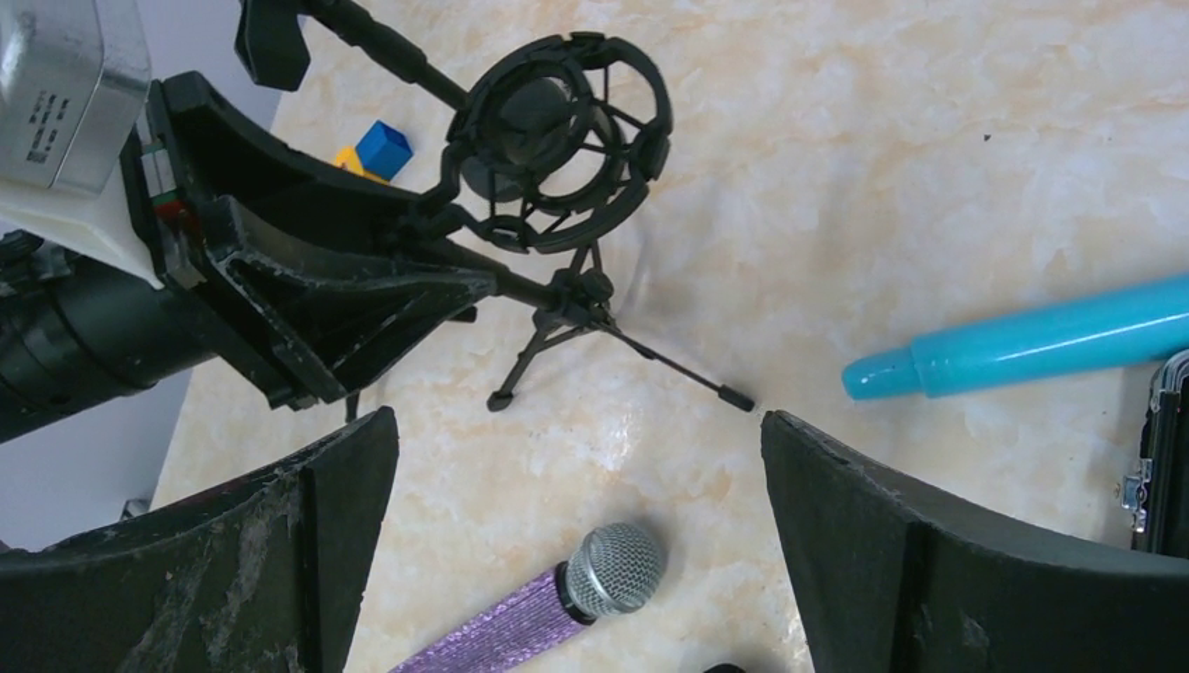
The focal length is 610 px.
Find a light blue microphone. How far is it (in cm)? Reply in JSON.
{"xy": [1120, 328], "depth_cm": 24.7}
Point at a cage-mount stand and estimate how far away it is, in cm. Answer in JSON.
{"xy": [579, 316], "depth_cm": 36.3}
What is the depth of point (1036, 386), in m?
0.285
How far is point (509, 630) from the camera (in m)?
0.370
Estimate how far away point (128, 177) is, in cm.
17.0
